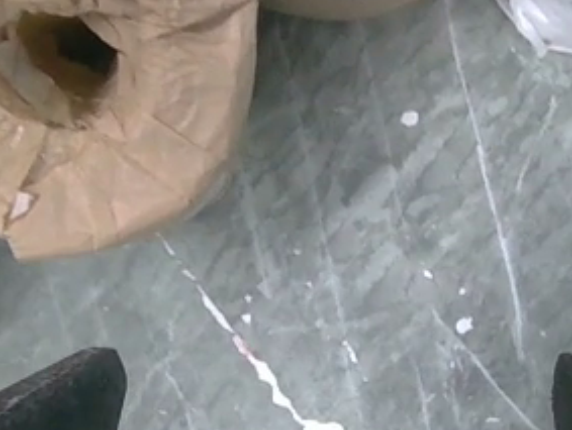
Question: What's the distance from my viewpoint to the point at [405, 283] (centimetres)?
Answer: 34.6 centimetres

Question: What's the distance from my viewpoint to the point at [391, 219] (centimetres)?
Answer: 34.4 centimetres

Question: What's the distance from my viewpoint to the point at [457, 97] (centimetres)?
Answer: 34.4 centimetres

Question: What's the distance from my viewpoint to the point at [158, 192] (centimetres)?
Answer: 22.4 centimetres

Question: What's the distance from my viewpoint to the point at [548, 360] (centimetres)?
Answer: 35.0 centimetres

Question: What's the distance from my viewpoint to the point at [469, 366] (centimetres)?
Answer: 34.8 centimetres

